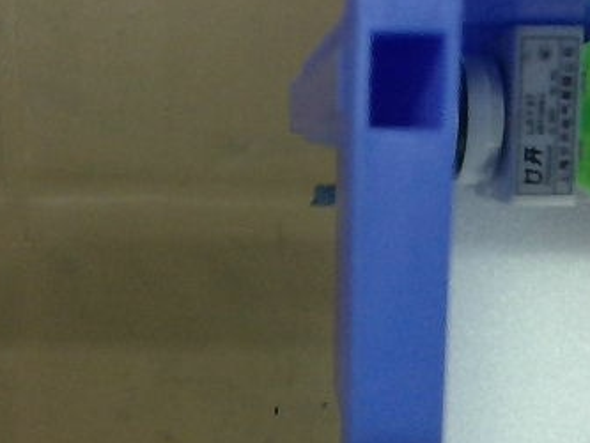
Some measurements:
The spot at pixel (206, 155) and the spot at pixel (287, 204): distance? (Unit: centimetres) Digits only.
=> 4.3
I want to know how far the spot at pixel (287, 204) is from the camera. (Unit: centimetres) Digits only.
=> 38.3
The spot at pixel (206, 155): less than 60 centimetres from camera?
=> Yes.
